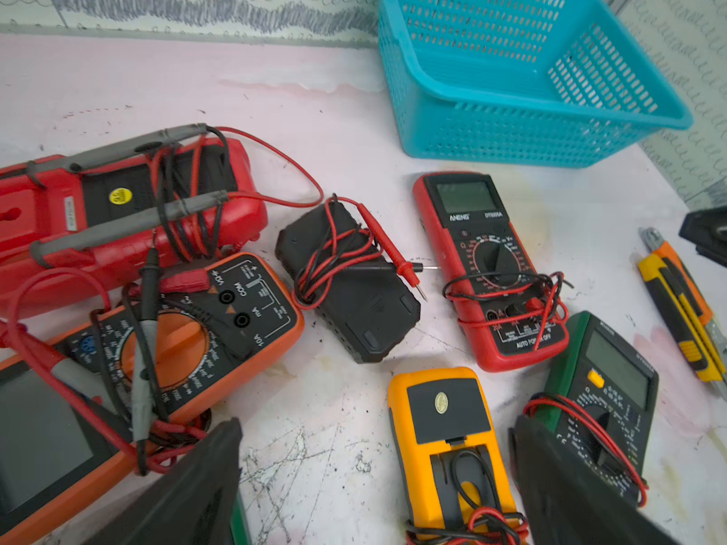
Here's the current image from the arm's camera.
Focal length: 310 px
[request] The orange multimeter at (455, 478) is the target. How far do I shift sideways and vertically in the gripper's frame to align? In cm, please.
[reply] Go 4.9 cm right and 11.3 cm down.
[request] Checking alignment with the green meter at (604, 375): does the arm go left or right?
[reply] Should be right.
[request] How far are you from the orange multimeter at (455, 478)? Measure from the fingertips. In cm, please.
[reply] It's 13.4 cm.
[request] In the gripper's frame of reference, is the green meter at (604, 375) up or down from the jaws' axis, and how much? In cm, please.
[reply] It's 11.3 cm down in the gripper's frame.
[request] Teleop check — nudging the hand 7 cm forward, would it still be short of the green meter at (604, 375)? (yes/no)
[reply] yes
